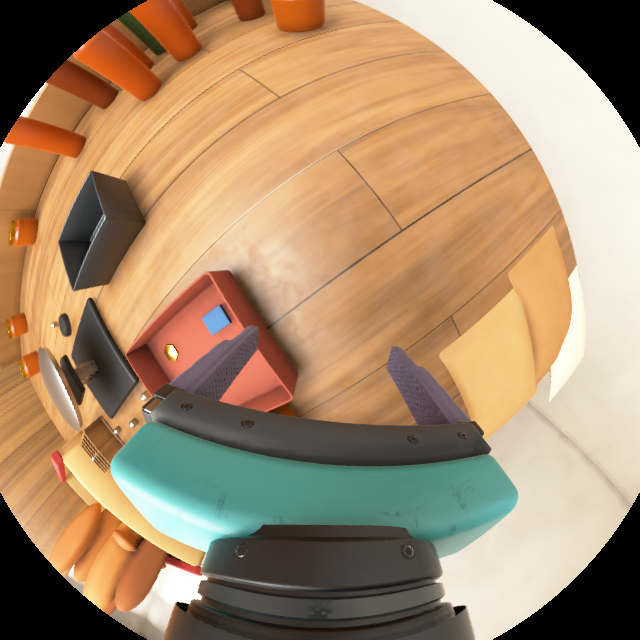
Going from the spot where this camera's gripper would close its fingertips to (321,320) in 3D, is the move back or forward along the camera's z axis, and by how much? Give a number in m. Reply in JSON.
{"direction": "forward", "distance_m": 0.079}

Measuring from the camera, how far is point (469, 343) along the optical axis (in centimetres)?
28.2

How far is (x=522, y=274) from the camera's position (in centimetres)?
25.1

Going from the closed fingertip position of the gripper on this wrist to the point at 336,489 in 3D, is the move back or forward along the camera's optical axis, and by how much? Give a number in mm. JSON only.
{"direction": "back", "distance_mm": 162}

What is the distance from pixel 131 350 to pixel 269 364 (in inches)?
9.59

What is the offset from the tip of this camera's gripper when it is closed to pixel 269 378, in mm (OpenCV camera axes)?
(-77, 58, 98)

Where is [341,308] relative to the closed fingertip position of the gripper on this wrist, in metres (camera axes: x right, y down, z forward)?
(0.024, -0.042, 0.075)

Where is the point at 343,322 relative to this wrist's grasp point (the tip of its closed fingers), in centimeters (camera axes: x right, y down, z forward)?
(2.7, -2.4, 7.9)

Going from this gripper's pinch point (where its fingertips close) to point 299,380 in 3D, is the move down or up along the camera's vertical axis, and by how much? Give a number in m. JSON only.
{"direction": "down", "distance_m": 0.060}

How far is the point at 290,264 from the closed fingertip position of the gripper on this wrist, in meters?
0.12

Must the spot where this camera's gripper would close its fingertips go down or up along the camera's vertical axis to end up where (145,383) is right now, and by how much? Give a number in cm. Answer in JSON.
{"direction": "down", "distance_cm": 7.4}

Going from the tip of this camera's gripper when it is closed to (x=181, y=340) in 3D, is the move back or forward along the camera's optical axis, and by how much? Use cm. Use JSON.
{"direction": "forward", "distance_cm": 8.9}

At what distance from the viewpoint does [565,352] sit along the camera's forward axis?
0.26m

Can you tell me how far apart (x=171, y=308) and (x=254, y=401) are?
17.7 cm

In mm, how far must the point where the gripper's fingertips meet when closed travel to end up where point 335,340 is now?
87

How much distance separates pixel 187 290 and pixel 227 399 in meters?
0.19

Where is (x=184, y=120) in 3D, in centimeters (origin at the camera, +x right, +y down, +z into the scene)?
(-23.0, -33.8, 20.7)

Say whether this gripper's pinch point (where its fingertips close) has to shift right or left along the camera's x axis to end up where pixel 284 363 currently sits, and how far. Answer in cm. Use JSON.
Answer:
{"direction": "left", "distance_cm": 5.0}

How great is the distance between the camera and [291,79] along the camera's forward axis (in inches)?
7.56

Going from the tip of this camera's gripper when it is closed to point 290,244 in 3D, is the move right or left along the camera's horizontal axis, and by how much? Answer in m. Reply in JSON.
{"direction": "left", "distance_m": 0.041}
